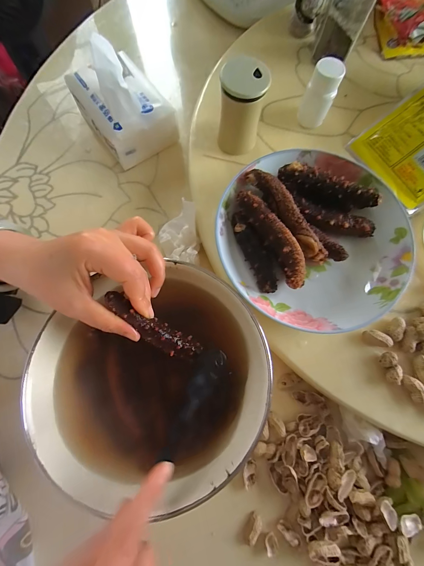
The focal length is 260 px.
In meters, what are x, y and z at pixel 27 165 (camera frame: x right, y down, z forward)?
(-0.256, -0.163, 0.355)

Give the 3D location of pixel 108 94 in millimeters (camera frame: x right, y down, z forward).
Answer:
(-121, -219, 299)

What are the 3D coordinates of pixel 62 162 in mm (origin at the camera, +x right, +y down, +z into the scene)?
(-210, -169, 360)

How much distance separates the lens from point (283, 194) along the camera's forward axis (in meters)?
0.252

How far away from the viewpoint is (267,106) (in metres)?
0.345

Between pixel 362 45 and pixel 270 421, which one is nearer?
pixel 270 421

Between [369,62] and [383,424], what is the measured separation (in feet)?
1.561

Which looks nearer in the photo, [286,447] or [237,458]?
[237,458]

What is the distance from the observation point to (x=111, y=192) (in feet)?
1.156

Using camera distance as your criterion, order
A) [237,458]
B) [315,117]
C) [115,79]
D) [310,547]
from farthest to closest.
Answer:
[315,117] → [115,79] → [310,547] → [237,458]

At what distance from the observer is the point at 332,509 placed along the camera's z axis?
9.70 inches

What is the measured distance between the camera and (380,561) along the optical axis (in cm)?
24.0

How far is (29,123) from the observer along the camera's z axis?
1.225ft

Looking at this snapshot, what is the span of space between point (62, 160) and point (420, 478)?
56.3cm

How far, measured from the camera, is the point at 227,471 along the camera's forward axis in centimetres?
20.1

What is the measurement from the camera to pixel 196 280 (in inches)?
9.88

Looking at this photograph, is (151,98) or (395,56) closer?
(151,98)

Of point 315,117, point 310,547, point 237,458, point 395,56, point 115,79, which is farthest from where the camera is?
point 395,56

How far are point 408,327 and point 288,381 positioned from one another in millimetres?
134

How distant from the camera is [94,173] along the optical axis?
36.0 cm

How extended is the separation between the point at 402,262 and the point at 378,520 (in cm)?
25.5

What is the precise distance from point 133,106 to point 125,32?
245mm

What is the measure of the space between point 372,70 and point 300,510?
0.558m
